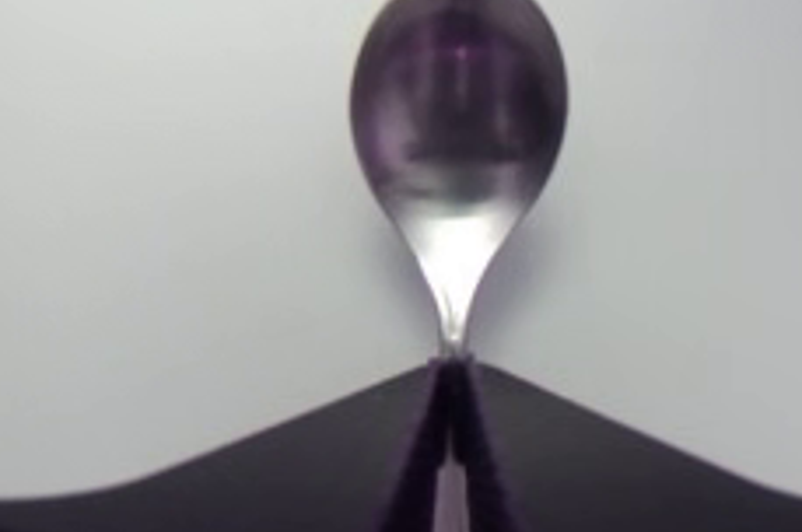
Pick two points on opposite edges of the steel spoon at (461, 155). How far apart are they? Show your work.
Actual size ≈ 2.7 cm
Endpoints: (358, 155), (558, 155)
Apparent size = 558 - 358 = 200 px
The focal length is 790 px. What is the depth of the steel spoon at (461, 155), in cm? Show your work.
Distance = focal length · actual size / apparent size = 790 · 2.7 / 200 = 10.7 cm
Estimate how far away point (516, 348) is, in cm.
13.3
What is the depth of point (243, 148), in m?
0.129
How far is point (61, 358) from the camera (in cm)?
12.4
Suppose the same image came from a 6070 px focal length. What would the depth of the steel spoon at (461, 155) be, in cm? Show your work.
Distance = focal length · actual size / apparent size = 6070 · 2.7 / 200 = 81.9 cm
